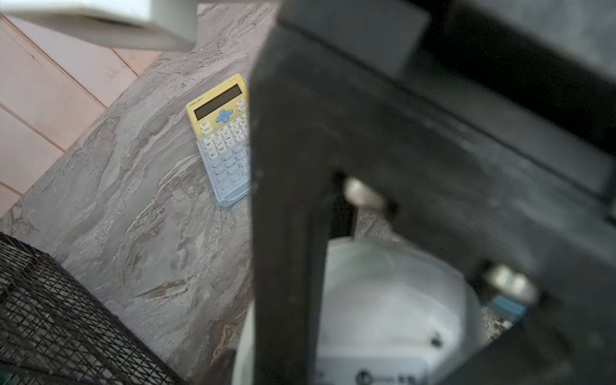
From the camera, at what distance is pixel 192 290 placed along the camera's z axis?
1.207 ft

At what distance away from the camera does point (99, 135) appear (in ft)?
1.755

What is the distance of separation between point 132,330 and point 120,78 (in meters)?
0.365

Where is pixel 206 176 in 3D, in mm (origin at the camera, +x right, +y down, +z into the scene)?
(-104, -19, 432)

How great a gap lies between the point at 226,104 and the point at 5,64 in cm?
26.2

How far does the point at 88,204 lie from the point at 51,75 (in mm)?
179

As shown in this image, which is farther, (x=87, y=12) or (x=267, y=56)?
(x=87, y=12)

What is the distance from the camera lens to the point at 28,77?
51.1 cm

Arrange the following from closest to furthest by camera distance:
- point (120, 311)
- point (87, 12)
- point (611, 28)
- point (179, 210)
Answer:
point (611, 28) → point (87, 12) → point (120, 311) → point (179, 210)

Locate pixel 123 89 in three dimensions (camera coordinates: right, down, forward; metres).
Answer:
(-0.266, -0.146, 0.599)

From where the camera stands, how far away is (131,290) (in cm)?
39.2

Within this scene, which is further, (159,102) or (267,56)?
(159,102)

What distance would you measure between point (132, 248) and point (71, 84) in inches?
10.38

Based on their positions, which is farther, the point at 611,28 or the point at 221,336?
the point at 221,336

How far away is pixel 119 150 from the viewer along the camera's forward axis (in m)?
0.505

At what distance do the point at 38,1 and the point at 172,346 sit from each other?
12.40 inches

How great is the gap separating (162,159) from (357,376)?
43.9 centimetres

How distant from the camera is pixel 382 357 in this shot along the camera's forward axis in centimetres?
7.2

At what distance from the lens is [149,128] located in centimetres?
50.8

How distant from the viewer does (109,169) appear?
493 mm

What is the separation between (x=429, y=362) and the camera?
0.232 feet

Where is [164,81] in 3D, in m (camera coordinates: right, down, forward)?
(-0.194, -0.147, 0.552)

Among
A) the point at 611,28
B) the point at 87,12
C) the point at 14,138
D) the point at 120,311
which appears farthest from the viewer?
the point at 14,138
